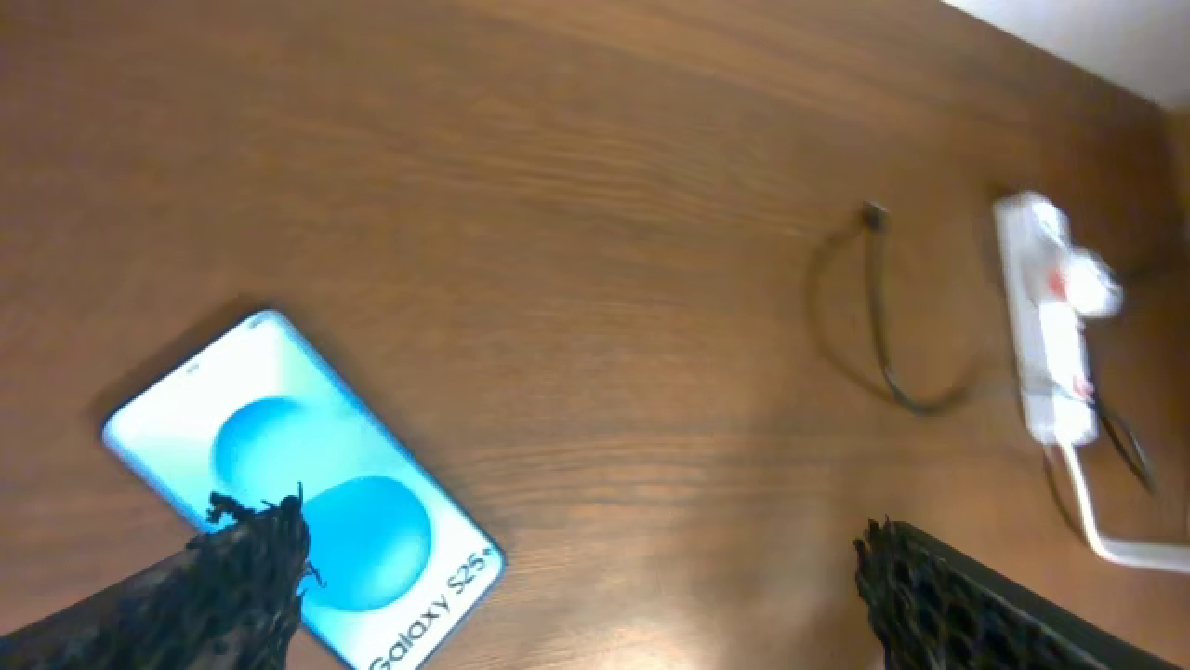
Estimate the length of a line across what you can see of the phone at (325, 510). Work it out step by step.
True span ≈ 15.8 cm
Edges: (181, 366), (448, 633)
Apparent span = sqrt((448 - 181)^2 + (633 - 366)^2) = 378 px
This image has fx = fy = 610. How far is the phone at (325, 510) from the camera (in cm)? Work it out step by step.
Distance = focal length * true span / apparent span = 610 * 15.8 / 378 = 25.5 cm
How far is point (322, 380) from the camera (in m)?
0.26
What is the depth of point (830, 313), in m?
0.42
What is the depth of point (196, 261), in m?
0.25
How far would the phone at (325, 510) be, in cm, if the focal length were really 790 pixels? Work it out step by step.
Distance = focal length * true span / apparent span = 790 * 15.8 / 378 = 33.0 cm
